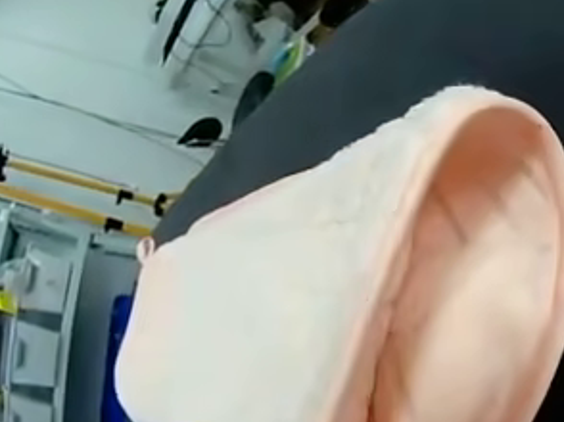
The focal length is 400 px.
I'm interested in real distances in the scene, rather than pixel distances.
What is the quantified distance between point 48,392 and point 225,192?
1.709 metres

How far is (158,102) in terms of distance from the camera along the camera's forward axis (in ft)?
7.621

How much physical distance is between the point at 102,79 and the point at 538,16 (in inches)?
98.16

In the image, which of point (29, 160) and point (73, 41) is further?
point (73, 41)

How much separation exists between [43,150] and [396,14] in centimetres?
219.6

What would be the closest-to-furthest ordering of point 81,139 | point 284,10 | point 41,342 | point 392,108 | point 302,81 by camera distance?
1. point 392,108
2. point 302,81
3. point 41,342
4. point 81,139
5. point 284,10

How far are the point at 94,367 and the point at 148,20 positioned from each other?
2.157 m

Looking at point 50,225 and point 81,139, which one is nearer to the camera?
point 50,225

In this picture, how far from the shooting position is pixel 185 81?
7.948ft

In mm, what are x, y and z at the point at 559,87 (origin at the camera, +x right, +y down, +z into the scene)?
(83, -44, 102)

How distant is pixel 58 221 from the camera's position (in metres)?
1.770

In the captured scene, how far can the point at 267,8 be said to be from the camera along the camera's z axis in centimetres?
263.9

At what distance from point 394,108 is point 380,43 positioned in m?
0.059

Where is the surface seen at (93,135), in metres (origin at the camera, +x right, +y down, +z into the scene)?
(-1.060, -0.464, 2.079)

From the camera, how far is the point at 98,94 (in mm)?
2154

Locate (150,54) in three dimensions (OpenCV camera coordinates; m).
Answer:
(-0.852, -1.021, 2.365)

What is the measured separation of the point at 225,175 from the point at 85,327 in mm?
1933

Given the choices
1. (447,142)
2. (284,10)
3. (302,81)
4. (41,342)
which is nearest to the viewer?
(447,142)

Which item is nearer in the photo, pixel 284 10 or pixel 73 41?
pixel 73 41

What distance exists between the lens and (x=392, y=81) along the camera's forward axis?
0.188 meters

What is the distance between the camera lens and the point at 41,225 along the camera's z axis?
1713 millimetres

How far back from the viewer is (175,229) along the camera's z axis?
1.782 feet

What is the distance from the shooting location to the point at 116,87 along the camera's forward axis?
2218mm
